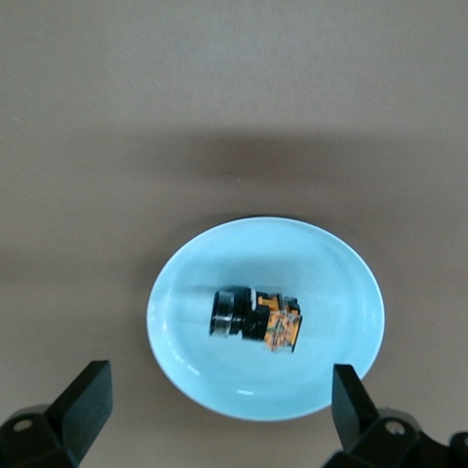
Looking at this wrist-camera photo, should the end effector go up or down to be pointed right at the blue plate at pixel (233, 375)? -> Down.
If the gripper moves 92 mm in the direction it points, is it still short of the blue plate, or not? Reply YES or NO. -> YES.
